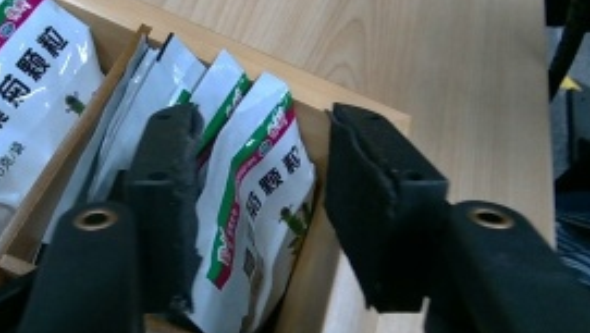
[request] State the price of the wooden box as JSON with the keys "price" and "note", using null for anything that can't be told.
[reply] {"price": null, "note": "The price can't be told from the photo."}
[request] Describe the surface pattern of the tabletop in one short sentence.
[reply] The tabletop has a light wood-grain pattern.
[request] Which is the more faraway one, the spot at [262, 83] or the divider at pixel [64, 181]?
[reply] The spot at [262, 83], by depth.
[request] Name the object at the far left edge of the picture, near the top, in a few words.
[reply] A white packet with Chinese lettering
